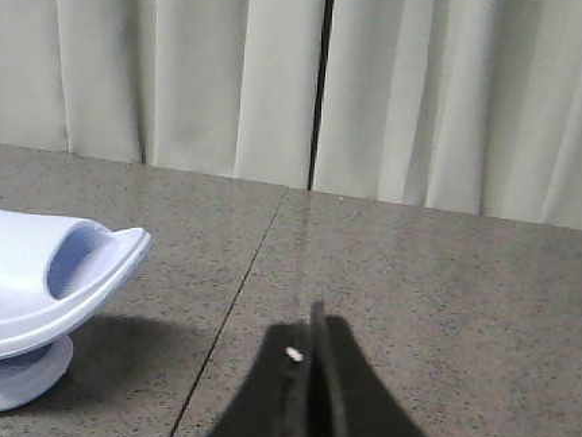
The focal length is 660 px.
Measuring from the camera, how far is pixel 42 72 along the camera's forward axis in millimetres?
756

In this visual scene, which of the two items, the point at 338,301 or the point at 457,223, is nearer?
the point at 338,301

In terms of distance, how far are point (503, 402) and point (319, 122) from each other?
0.39m

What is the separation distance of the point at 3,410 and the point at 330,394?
0.37 meters

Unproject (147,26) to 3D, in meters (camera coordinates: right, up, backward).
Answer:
(-0.158, 0.213, -0.731)

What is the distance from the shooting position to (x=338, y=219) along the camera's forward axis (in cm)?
69.4

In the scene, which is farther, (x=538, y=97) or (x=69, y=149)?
(x=69, y=149)

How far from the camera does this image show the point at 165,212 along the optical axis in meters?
0.67

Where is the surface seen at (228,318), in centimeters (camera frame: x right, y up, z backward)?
(-4.7, -7.6, -50.4)

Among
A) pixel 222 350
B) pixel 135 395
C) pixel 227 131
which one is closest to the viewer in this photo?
pixel 135 395

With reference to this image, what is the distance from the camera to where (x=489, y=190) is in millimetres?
742

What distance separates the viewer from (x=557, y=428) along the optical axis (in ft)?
1.41

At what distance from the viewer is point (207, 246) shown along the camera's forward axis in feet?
2.00

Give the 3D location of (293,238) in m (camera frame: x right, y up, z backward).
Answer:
(0.003, -0.019, -0.643)

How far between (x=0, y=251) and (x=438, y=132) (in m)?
0.48

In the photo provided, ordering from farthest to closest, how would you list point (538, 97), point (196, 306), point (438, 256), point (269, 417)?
point (538, 97) > point (438, 256) > point (196, 306) > point (269, 417)

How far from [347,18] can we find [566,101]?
24.2cm

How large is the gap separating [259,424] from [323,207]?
0.64 meters

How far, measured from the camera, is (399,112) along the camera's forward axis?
71.5cm

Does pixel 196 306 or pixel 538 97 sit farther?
pixel 538 97

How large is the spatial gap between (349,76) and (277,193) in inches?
5.97

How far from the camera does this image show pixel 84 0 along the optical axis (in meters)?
0.70

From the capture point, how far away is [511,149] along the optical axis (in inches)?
28.51
